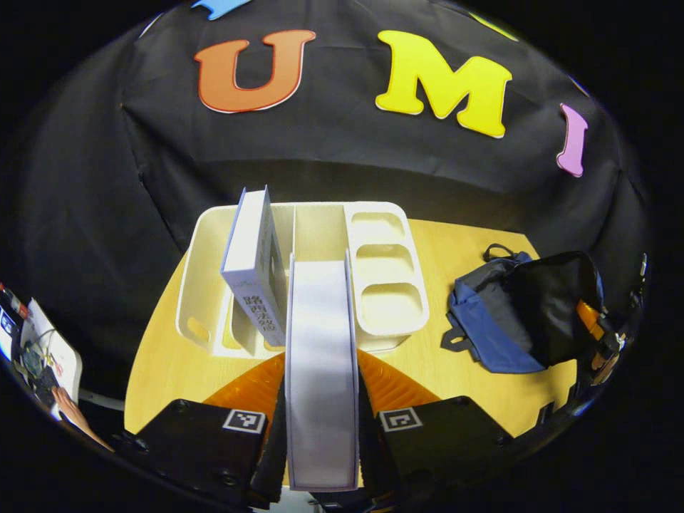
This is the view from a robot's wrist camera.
| real distance the bag at (506, 320) to the book at (320, 356) | 50.2 centimeters. |
| distance between the spot at pixel (440, 281) and the shelf at (306, 235) | 33.9 centimeters. |
| the spot at pixel (440, 281)-the book at (320, 356) closer to camera | The book at (320, 356). |
| depth at the bag at (506, 320) | 40.3 centimeters. |
| real distance the spot at pixel (207, 230) to the spot at pixel (239, 123) | 32.8 centimeters. |
| the spot at pixel (239, 123)-to-spot at pixel (135, 216) depth gap | 7.8 centimeters. |
